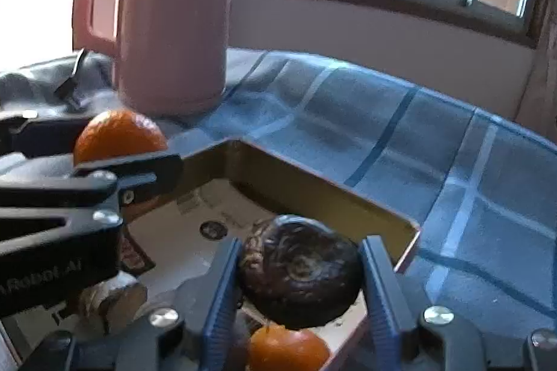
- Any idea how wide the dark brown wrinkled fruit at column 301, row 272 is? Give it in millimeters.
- 37 millimeters.
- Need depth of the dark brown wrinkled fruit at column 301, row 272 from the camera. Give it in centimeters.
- 10.3 centimeters.
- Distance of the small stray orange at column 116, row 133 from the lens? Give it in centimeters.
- 14.5 centimeters.
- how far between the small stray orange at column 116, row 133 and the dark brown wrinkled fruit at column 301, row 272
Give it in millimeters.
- 99 millimeters.
